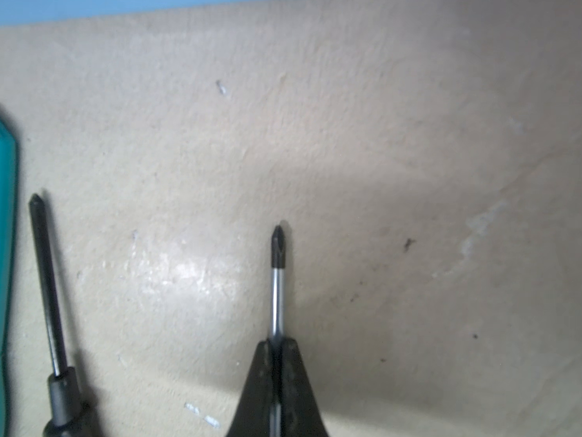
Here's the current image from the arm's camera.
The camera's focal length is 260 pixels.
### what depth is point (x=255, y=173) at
8.6 cm.

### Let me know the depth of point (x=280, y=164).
8.5 cm.

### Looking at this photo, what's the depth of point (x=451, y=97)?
7.8 cm.

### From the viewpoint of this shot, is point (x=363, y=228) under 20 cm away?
Yes.

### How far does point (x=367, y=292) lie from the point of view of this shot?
9.2 cm.

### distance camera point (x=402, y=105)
8.0 cm.

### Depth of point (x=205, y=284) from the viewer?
9.6 cm.

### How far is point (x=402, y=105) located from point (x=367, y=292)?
5.7 cm.

